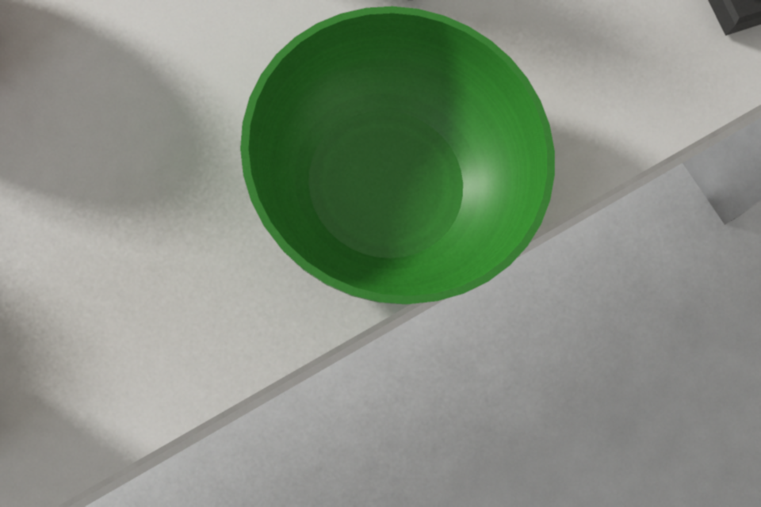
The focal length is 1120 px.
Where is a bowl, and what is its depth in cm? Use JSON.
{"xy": [397, 155], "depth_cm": 45.3}
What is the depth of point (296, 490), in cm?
106.3
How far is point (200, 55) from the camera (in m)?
0.458
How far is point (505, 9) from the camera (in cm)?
48.3
